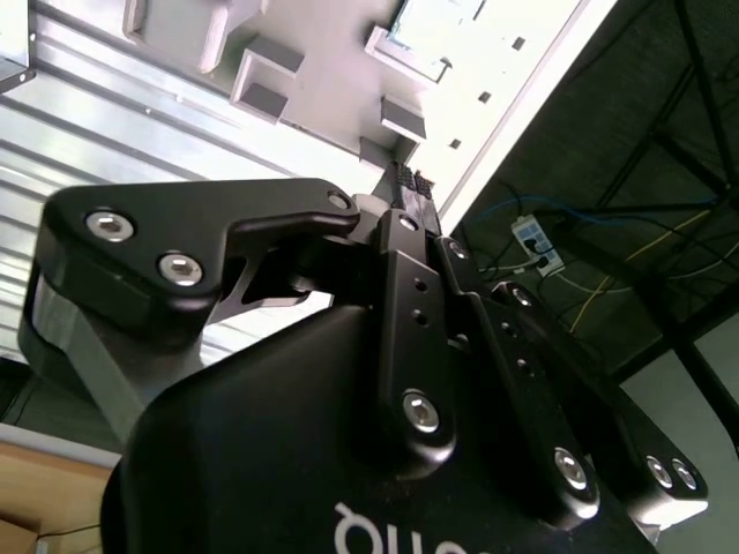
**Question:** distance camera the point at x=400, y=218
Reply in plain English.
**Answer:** Estimated at 131 mm.

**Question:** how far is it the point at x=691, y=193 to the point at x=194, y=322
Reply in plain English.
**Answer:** Around 1526 mm.

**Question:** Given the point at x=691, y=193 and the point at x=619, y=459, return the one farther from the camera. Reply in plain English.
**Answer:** The point at x=691, y=193, it's more distant.

